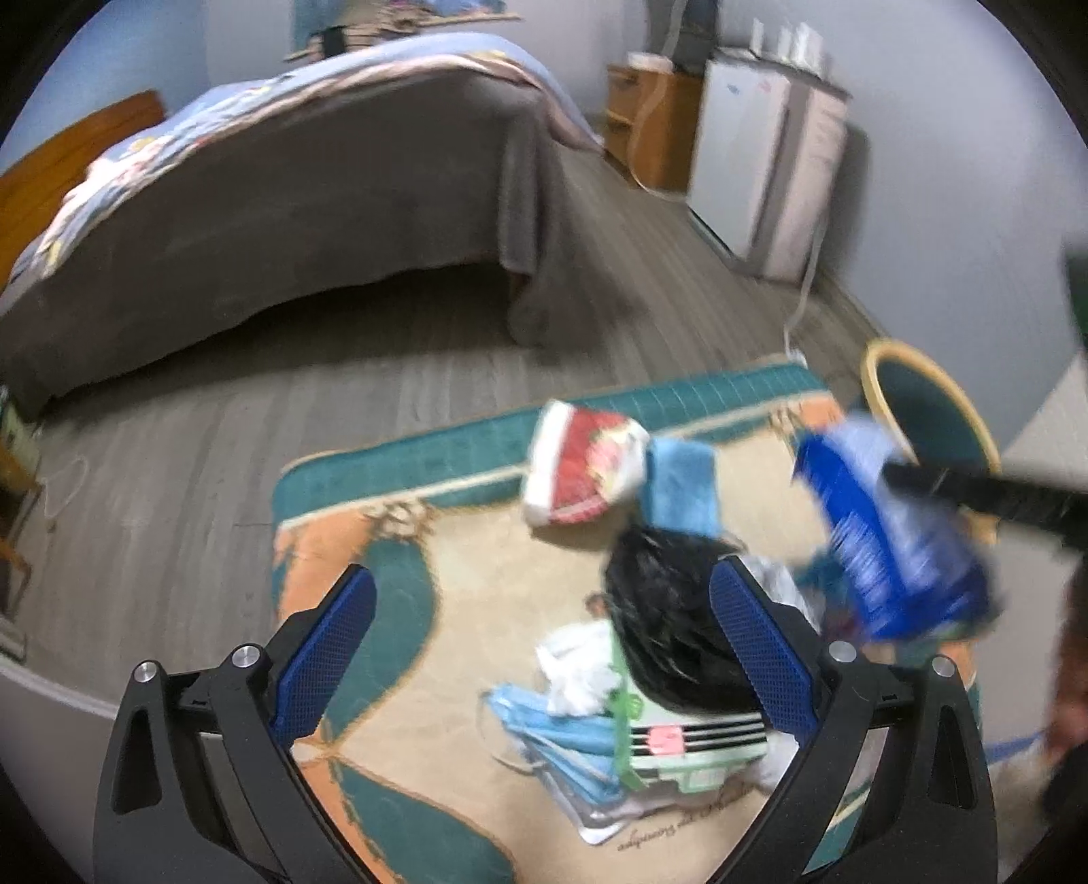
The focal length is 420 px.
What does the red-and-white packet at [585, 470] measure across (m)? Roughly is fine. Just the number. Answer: 0.08
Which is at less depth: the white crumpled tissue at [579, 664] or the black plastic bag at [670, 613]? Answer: black plastic bag
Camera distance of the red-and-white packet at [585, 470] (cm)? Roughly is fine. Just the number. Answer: 27
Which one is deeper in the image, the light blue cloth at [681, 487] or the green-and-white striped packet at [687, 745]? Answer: light blue cloth
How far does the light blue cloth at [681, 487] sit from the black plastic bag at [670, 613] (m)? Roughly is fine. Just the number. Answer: 0.11
